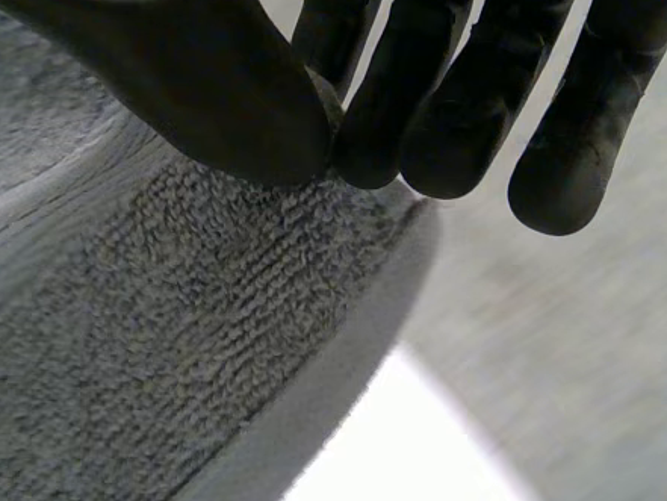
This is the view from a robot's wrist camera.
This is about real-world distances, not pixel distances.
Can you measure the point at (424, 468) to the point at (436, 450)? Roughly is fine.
0.03 m
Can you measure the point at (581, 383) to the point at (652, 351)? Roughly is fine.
0.08 m
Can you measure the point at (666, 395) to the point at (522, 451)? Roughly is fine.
0.17 m
